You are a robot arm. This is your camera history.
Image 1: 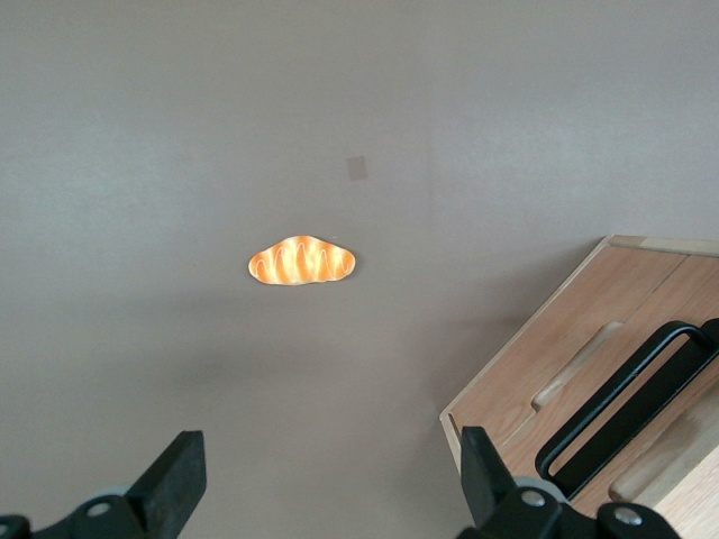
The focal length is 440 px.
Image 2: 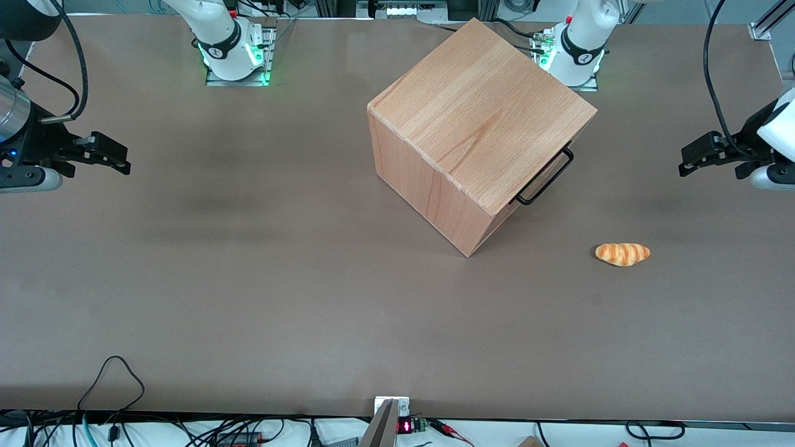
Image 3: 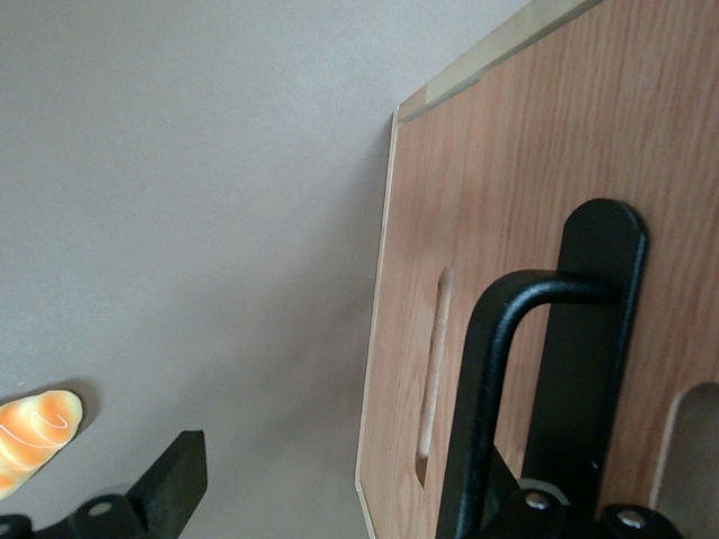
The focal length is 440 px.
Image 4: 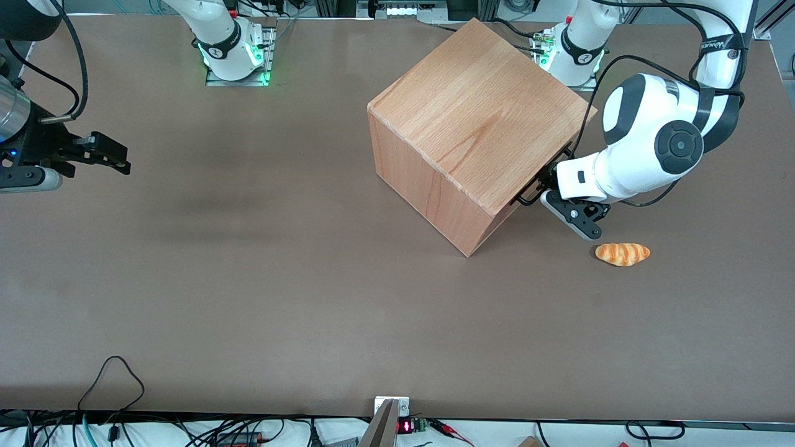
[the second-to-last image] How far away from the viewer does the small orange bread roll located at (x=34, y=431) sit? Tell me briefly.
The camera is 0.31 meters from the small orange bread roll located at (x=34, y=431).
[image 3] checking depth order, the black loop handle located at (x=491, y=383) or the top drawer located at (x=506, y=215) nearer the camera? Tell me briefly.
The black loop handle is nearer the lens.
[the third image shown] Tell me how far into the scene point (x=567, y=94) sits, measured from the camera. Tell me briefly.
0.14 meters.
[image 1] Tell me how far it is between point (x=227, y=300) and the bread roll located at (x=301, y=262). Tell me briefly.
About 0.12 meters apart.
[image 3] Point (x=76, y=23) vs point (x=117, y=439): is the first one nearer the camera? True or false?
True.
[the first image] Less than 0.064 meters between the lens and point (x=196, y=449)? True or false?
False.
